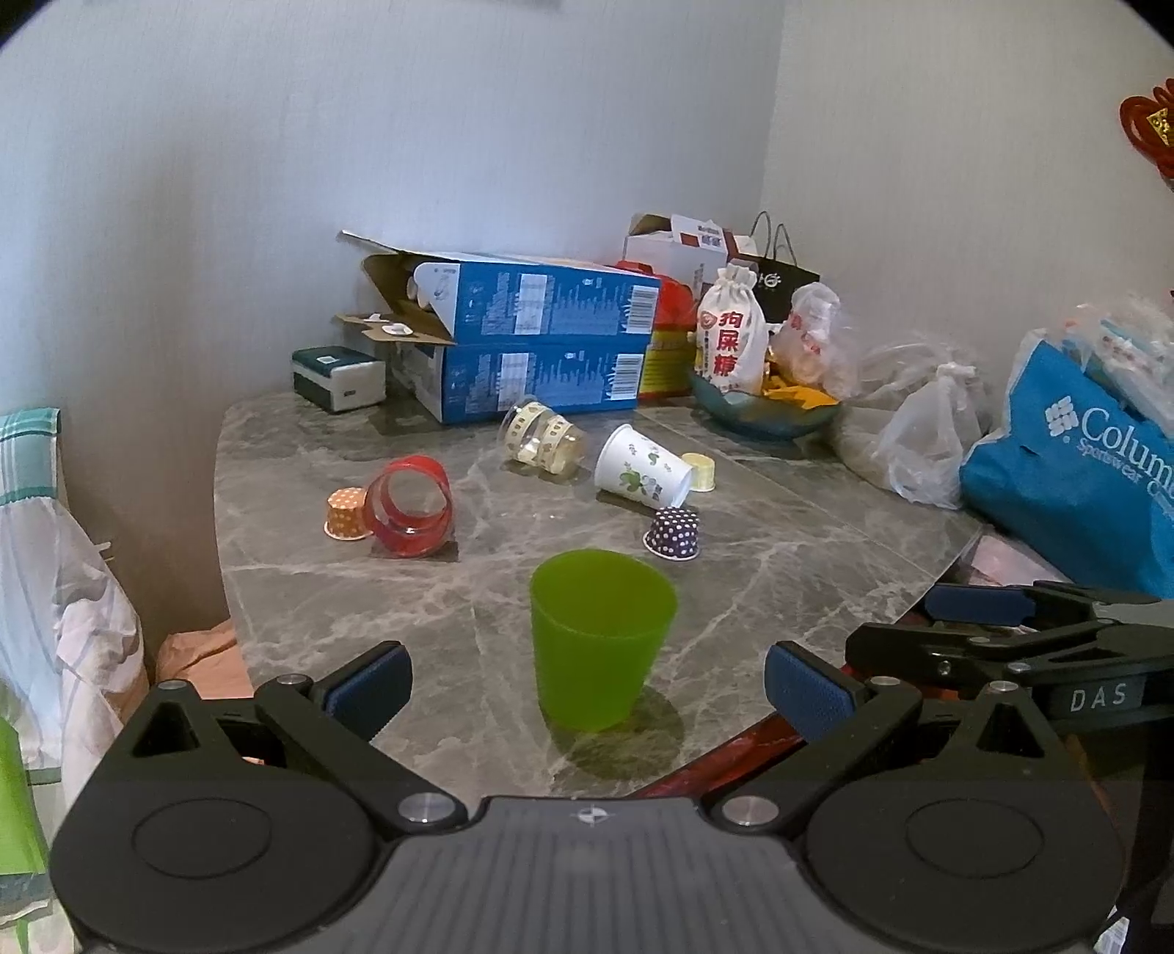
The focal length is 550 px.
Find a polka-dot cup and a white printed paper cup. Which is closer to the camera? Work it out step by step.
Polka-dot cup: at (670, 538), depth ≈ 44.7 cm
White printed paper cup: at (633, 468), depth ≈ 49.9 cm
Comparison: 44.7 < 49.9
Closer: polka-dot cup
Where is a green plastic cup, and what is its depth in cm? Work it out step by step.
Pixel: (601, 610)
Edge pixels: (601, 550), (609, 726)
Apparent size = √((609 − 601)² + (726 − 550)²) = 176 px
Real size ≈ 9.6 cm
Distance from the camera = focal length × real size / apparent size = 550 × 9.6 / 176 = 30.0 cm
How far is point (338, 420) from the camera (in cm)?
62.9
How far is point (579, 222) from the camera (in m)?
0.880
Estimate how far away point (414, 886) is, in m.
0.045
